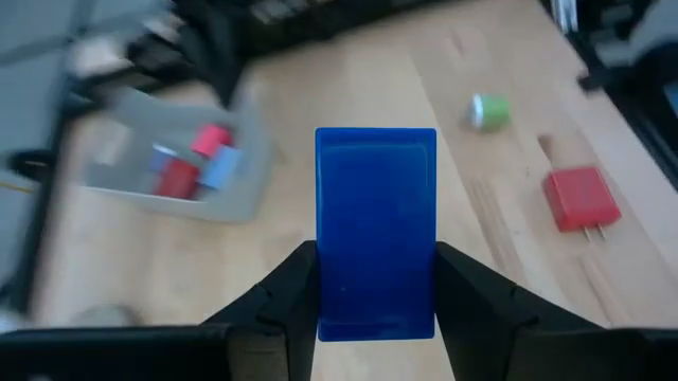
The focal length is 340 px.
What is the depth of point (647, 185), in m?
0.322
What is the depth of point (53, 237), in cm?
43.4
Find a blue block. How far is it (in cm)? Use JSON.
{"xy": [375, 162], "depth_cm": 9.4}
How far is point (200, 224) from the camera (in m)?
0.398
